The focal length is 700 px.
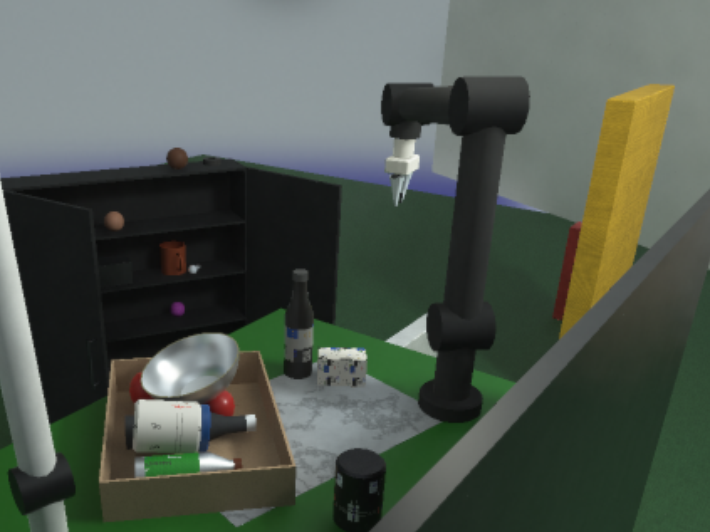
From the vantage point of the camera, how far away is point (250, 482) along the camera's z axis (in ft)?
3.455

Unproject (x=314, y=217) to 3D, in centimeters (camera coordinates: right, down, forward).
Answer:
(-13.5, -15.3, 230.1)

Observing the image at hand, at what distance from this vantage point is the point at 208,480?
1.032 metres

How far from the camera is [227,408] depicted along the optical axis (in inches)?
49.51

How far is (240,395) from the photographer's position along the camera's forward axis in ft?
4.564

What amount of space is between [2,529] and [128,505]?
0.636ft

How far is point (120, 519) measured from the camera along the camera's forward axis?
1.015m

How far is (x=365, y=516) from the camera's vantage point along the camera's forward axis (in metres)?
1.024

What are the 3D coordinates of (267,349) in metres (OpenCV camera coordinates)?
(-0.201, 0.194, 1.595)

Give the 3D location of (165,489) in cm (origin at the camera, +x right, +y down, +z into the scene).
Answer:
(-28.6, 33.9, 101.8)

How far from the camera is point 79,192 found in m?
2.310

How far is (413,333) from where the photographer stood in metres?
2.653

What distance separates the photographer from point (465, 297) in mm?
1294
